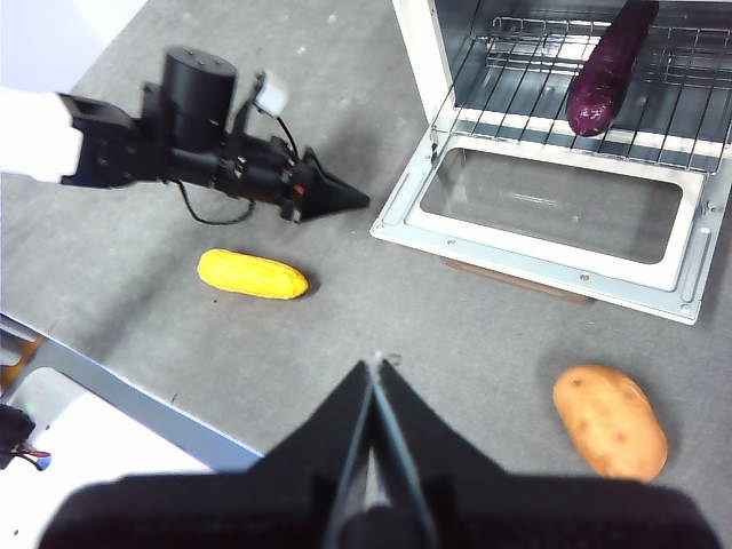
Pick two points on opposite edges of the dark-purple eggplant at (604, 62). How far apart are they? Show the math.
Real span ≈ 3.7 cm
Edges: (589, 56), (630, 74)
Span in pixels = √((630 - 589)² + (74 - 56)²) = 45 px
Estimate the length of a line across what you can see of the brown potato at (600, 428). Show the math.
Real span ≈ 6.2 cm
Edges: (571, 443), (650, 404)
Span in pixels = √((650 - 571)² + (443 - 404)²) = 88 px
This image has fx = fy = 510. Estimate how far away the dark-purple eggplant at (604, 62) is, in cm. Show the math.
Distance = focal length · real span / span in pixels = 510 · 3.7 / 45 = 41.9 cm
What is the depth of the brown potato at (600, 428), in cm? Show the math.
Distance = focal length · real span / span in pixels = 510 · 6.2 / 88 = 35.9 cm
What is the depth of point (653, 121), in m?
0.471
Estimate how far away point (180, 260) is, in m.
0.626
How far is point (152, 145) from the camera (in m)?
0.418
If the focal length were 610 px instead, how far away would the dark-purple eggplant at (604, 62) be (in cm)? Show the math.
Distance = focal length · real span / span in pixels = 610 · 3.7 / 45 = 50.2 cm
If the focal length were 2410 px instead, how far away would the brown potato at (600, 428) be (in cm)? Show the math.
Distance = focal length · real span / span in pixels = 2410 · 6.2 / 88 = 169.8 cm
